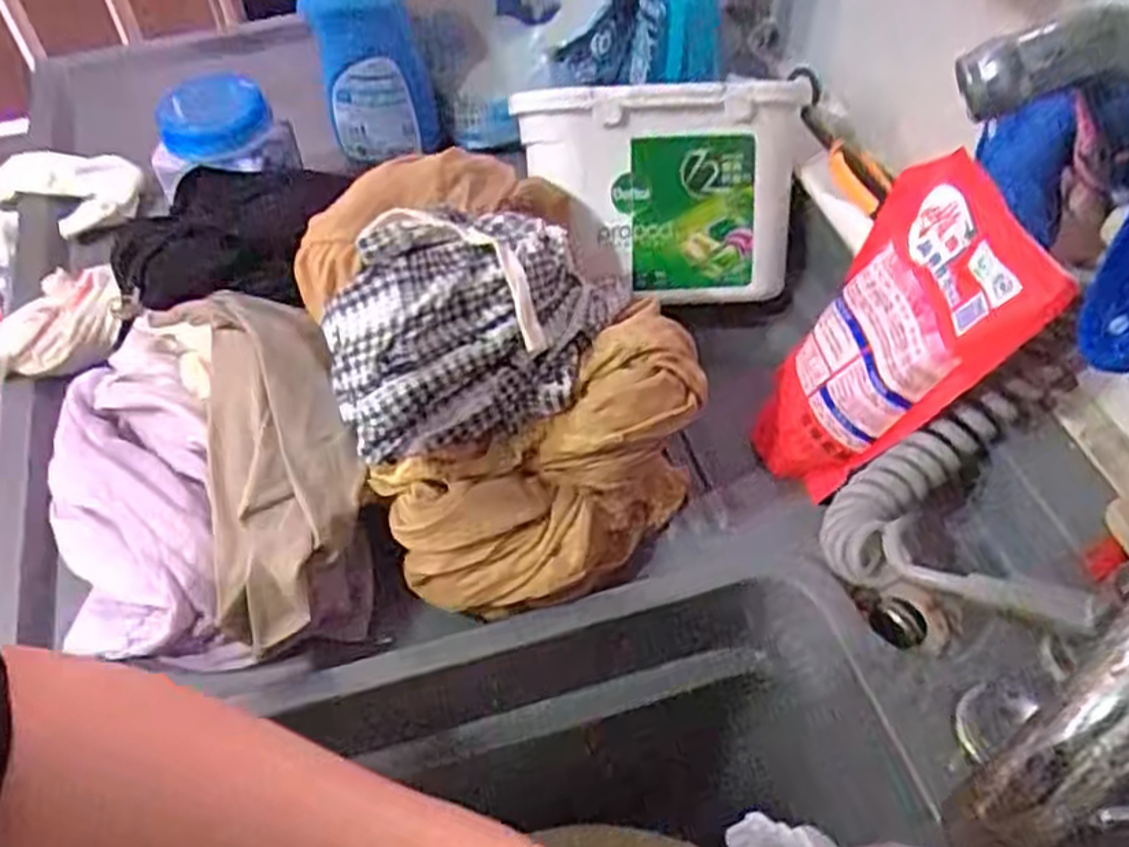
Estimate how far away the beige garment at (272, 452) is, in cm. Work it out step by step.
Edges: (232, 292), (311, 637)
Actual size ≈ 20.4 cm
Size in pixels = sqrt((311 - 232)^2 + (637 - 292)^2) = 354 px
Focal length ≈ 910 px
Depth = focal length * actual size / size in pixels = 910 * 20.4 / 354 = 52.4 cm
